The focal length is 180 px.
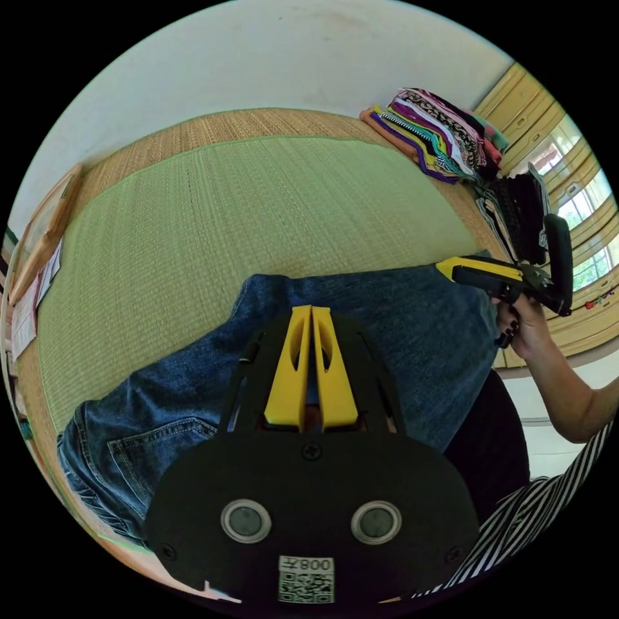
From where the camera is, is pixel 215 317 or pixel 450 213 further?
pixel 450 213

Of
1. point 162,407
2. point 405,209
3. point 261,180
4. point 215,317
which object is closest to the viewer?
point 162,407

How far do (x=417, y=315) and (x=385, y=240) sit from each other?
210mm

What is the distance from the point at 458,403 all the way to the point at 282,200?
64.9cm

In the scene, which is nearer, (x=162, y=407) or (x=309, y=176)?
(x=162, y=407)

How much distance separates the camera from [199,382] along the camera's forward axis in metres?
0.223

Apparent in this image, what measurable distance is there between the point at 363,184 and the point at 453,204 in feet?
2.114

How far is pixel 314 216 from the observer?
1.282ft

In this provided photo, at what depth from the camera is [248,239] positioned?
1.109 ft

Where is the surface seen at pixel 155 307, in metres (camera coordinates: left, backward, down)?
(0.289, -0.262, -0.016)

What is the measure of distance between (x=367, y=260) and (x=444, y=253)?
34.9 centimetres

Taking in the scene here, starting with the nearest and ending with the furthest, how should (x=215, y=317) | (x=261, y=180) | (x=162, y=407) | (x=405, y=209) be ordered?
(x=162, y=407) < (x=215, y=317) < (x=261, y=180) < (x=405, y=209)

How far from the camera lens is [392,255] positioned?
415 mm

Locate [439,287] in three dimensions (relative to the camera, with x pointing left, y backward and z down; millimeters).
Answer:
(-327, -394, -73)

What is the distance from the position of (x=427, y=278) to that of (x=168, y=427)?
0.601 m

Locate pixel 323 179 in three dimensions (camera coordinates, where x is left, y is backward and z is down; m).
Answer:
(-0.034, -0.437, -0.392)

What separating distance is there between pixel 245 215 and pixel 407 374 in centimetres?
47.2

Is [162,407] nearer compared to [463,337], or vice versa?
[162,407]

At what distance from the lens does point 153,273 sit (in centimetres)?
27.1

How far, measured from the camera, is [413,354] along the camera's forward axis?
32.8cm

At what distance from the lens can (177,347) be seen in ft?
0.857

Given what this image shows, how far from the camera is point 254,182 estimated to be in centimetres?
37.7

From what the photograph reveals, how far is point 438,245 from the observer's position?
0.491 m
